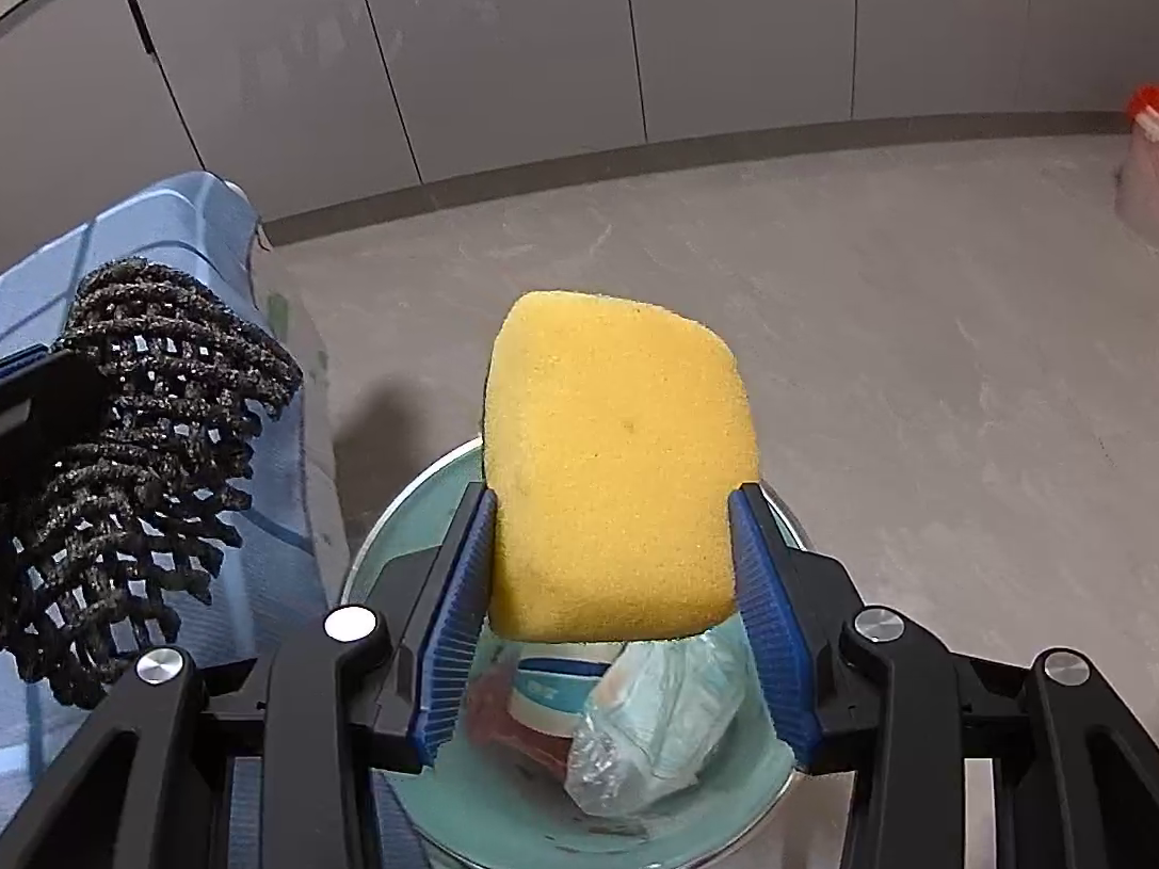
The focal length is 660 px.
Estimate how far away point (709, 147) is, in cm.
121.2
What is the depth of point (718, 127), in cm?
117.8
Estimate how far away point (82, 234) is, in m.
0.39
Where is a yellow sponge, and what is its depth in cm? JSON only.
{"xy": [620, 430], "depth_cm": 12.3}
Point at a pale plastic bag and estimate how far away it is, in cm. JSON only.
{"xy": [661, 709], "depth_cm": 33.8}
